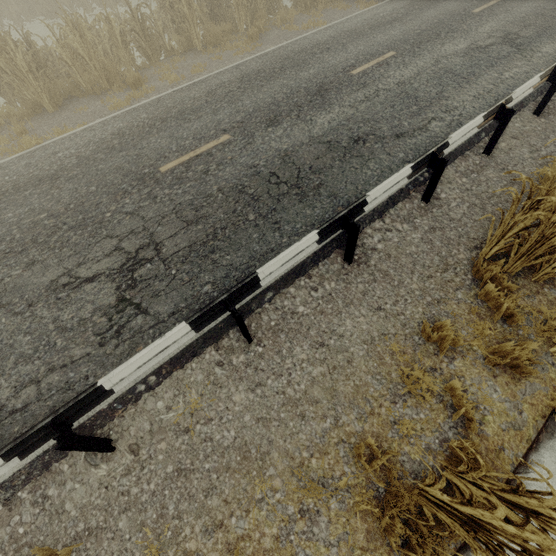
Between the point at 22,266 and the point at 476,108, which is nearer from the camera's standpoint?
the point at 22,266

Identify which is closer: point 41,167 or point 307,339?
point 307,339

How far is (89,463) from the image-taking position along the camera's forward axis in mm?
3234

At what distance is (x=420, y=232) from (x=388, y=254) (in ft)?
2.53

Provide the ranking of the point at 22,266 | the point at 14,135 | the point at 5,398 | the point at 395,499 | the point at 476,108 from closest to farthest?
the point at 395,499 < the point at 5,398 < the point at 22,266 < the point at 476,108 < the point at 14,135

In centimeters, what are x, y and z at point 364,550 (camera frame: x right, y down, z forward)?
(83, 263, 268)

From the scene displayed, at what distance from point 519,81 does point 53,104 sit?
1288 cm

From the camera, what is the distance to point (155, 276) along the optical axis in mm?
4410

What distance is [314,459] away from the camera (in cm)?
310

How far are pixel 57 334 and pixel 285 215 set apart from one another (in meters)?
3.93

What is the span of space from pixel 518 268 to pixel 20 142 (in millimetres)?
11699

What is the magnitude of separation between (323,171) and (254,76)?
194 inches

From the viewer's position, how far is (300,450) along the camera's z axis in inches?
124

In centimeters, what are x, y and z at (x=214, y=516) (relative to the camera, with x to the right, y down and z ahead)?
(-67, 249, 291)

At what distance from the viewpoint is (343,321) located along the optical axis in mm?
3967

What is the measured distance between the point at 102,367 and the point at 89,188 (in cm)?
400

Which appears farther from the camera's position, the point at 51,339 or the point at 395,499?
the point at 51,339

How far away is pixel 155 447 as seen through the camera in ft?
10.8

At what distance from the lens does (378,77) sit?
7336 millimetres

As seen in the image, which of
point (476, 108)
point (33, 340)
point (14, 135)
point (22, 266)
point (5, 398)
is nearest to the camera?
point (5, 398)

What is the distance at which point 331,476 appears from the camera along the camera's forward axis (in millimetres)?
3006

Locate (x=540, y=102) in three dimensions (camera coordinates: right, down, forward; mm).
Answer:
(5727, -3815, 6059)

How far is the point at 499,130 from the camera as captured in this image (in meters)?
5.27
